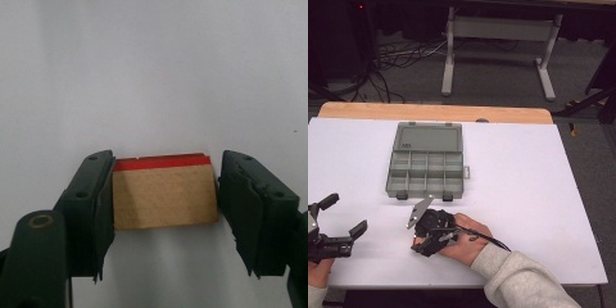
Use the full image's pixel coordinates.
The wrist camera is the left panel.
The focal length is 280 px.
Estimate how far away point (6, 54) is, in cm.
12.5
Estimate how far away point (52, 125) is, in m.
0.116
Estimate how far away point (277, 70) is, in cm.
12.2
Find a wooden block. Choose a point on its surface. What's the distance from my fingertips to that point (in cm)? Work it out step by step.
Where the fingertips would meet: at (166, 170), depth: about 11.2 cm
Wooden block: at (163, 192), depth: about 9.4 cm
Forward = object depth - fingertip depth = 9.4 - 11.2 = -1.8 cm
Right of the fingertips: about -0.2 cm
Down from the fingertips: about 0.7 cm
Total distance = sqrt(forward^2 + right^2 + down^2) = sqrt((-1.8)^2 + (-0.2)^2 + 0.7^2) = 1.9 cm
